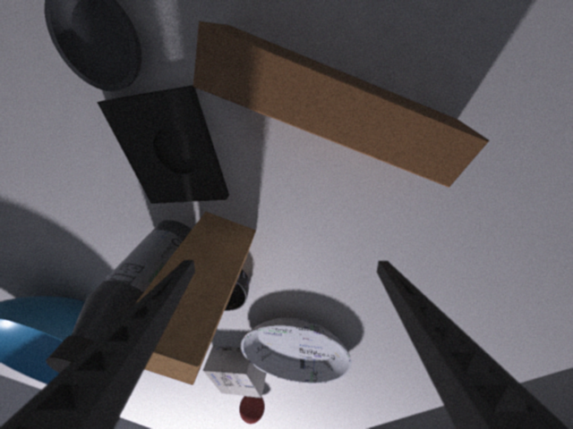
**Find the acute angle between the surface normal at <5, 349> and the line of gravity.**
72°

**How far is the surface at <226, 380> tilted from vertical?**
90°

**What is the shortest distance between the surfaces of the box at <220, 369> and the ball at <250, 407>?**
57 mm

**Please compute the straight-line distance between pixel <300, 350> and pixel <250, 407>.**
171 mm

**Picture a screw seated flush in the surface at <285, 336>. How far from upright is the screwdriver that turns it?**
0°

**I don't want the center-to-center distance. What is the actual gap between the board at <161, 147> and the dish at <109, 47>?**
5 mm

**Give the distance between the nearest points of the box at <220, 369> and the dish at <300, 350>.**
4 mm

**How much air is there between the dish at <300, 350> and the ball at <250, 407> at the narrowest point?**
116 mm

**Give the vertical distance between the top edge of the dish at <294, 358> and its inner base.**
18 mm

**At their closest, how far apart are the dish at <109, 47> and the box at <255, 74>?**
46 mm

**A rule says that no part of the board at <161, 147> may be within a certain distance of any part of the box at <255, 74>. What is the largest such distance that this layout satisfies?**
20 mm

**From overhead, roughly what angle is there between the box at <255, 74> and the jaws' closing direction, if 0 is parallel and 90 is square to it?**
18°

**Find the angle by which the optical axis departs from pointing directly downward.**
36°

